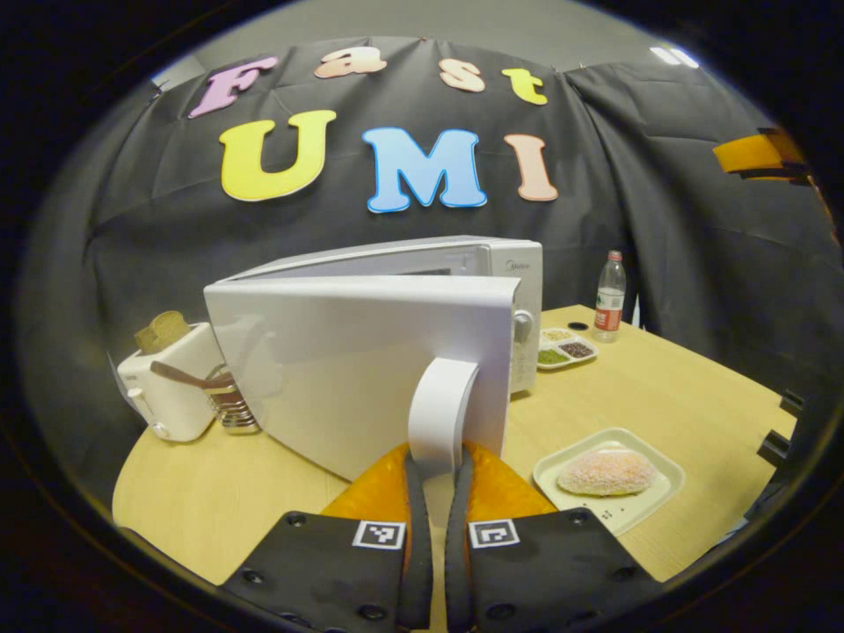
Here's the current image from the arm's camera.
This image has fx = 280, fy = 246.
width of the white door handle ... 0.9 inches
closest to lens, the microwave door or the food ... The microwave door
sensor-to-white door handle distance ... 4.3 inches
